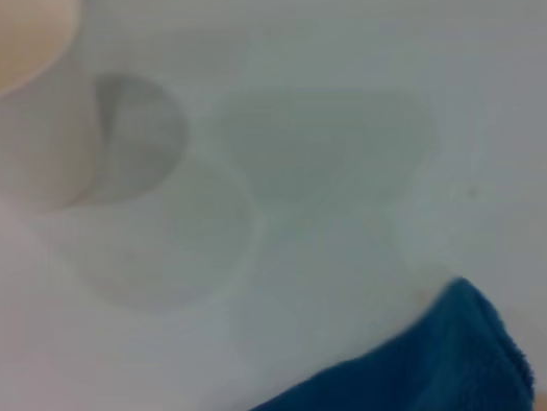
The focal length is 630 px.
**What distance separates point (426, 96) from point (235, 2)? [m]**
0.106

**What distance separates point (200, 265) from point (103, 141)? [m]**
0.072

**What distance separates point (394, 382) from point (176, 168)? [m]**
0.124

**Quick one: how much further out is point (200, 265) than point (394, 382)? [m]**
0.036

